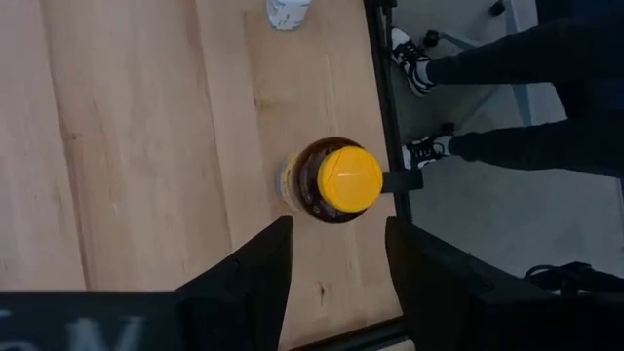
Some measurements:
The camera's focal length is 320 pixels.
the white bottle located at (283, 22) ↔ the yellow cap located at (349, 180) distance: 21 cm
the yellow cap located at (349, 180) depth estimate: 23 cm
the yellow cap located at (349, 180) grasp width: 5 cm
